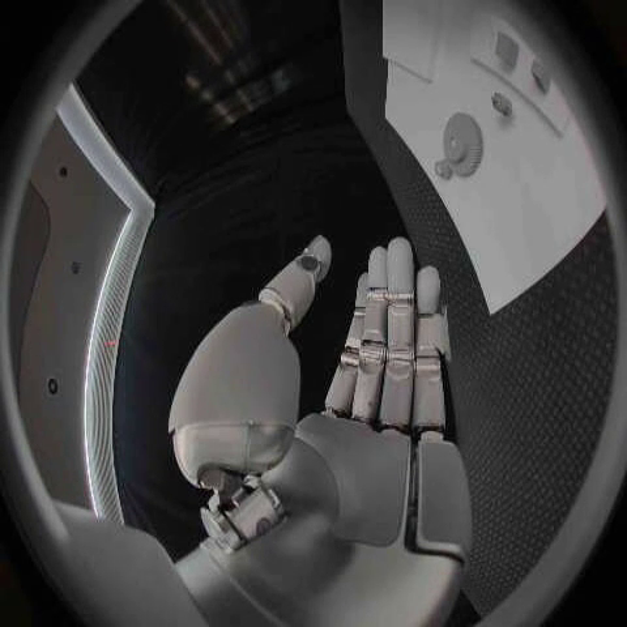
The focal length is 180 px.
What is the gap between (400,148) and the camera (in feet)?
0.892

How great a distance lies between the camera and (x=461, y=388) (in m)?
0.221

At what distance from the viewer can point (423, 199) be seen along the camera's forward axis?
0.250 meters

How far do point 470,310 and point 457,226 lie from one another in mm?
92

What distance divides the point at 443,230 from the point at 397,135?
18.8cm

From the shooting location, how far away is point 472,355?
192mm

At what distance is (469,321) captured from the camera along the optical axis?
0.193m

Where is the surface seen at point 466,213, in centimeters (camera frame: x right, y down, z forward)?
(18.5, -9.7, 15.6)

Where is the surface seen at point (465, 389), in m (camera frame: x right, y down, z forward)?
(0.236, 0.097, 0.209)

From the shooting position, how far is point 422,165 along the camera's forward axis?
21.9cm

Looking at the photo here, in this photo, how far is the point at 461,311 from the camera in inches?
8.20

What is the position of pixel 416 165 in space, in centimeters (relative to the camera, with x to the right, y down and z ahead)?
(17.6, -20.6, 24.0)

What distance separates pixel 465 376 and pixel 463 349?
35mm

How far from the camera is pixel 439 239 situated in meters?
0.236

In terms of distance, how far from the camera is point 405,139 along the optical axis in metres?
0.241
